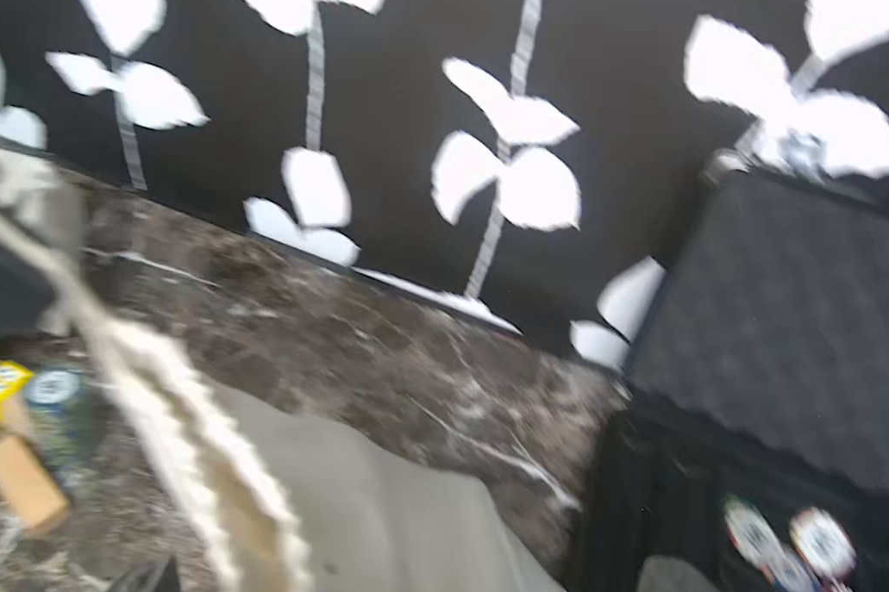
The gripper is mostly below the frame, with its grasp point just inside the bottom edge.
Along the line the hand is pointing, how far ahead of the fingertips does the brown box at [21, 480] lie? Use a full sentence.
Along where the gripper points, the separation between its tips and the brown box at [21, 480] is 8.9 inches.
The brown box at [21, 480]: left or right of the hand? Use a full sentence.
With the gripper as reference, the brown box at [21, 480] sits to the left.
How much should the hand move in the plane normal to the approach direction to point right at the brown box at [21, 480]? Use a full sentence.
It's 10.4 inches left and 8.7 inches down in the gripper's frame.
